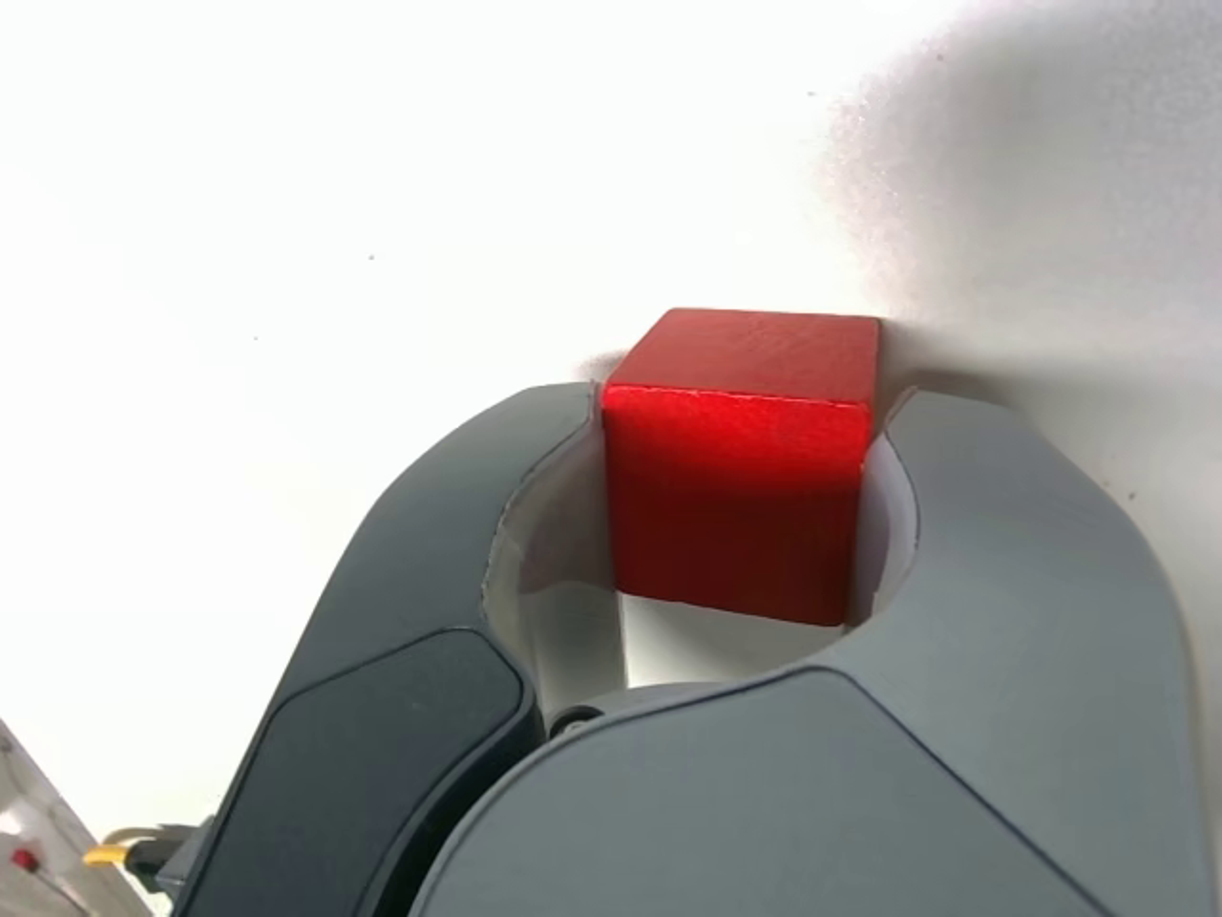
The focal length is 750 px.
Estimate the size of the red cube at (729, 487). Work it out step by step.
Physical size ≈ 5.3 cm
Opposite edges: (719, 608), (746, 311)
Size in pixels = √((746 - 719)² + (608 - 311)²) = 298 px
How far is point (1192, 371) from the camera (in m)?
0.122
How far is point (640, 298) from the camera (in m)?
0.146
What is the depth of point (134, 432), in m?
0.215
